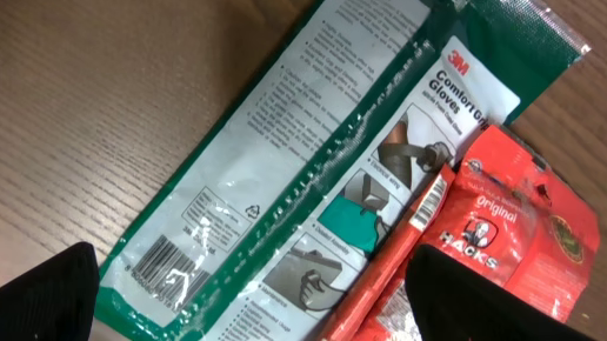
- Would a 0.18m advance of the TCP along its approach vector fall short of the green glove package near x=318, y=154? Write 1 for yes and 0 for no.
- 0
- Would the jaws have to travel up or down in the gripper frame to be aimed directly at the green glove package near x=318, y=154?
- down
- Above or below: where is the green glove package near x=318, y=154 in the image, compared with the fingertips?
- above
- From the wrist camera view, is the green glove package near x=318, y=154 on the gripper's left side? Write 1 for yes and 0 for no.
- 0
